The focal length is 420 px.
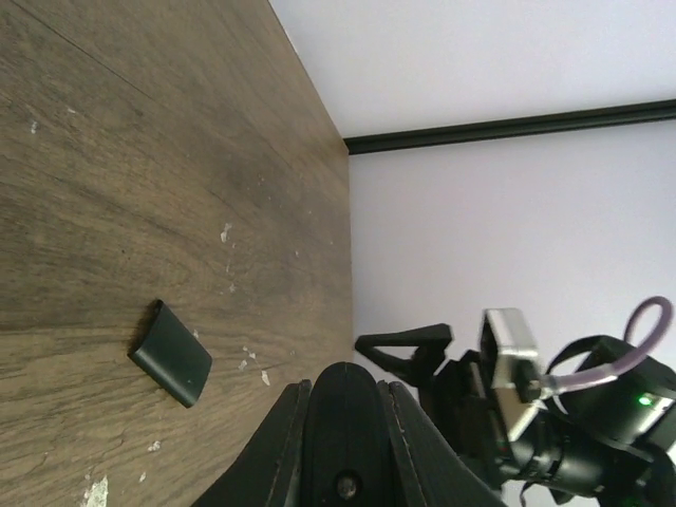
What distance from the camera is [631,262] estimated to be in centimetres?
75.1

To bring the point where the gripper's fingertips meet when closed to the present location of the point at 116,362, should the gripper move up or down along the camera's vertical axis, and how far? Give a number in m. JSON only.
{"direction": "down", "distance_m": 0.021}

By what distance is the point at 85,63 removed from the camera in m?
0.21

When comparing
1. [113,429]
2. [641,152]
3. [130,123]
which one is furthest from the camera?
[641,152]

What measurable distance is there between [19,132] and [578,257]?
2.747ft

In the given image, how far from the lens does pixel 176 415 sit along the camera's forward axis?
26.1cm

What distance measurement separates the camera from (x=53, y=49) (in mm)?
189

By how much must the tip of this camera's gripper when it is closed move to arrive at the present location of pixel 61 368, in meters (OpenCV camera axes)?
(-0.126, 0.015, 0.088)

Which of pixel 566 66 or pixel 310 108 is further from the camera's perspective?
pixel 566 66

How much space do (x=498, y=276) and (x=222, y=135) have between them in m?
0.62

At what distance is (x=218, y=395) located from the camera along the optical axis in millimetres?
311

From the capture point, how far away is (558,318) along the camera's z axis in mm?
763

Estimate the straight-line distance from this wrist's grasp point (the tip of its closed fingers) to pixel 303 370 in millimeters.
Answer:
424

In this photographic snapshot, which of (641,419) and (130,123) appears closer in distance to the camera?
(130,123)

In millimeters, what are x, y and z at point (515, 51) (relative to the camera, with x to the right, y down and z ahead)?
(263, -311, 620)

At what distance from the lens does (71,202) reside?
19.4 centimetres

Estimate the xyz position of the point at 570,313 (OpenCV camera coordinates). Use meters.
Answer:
(0.423, 0.104, 0.759)

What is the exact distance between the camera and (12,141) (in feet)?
0.55

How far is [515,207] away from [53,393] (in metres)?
0.81

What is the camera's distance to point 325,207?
0.66 m

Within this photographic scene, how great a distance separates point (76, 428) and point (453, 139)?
0.82 meters

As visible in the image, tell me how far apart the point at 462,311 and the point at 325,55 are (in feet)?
1.69

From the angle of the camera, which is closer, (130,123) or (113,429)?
(113,429)

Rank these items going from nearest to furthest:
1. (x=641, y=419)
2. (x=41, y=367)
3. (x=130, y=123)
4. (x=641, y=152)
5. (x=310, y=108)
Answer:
(x=41, y=367) < (x=130, y=123) < (x=641, y=419) < (x=310, y=108) < (x=641, y=152)

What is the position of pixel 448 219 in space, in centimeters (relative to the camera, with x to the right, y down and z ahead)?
(21.5, -7.7, 83.9)

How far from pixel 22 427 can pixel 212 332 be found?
149mm

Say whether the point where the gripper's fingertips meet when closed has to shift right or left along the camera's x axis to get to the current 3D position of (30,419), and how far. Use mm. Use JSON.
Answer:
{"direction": "left", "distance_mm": 129}
